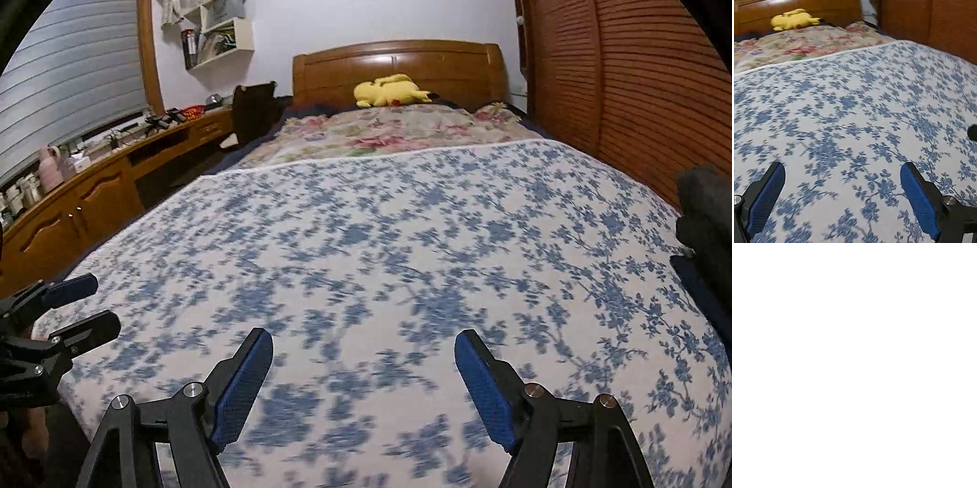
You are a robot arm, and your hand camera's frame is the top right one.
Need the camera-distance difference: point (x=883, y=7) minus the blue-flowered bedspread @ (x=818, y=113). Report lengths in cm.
99.2 cm behind.
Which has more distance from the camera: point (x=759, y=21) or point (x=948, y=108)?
Point (x=759, y=21) is farther.
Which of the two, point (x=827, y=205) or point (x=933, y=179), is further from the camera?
Point (x=933, y=179).
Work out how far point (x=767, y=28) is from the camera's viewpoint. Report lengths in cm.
Roughly 136.7 cm from the viewpoint.
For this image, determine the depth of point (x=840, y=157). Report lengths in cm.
29.5 cm.
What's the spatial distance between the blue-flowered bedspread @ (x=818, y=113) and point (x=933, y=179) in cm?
approx 28.1 cm
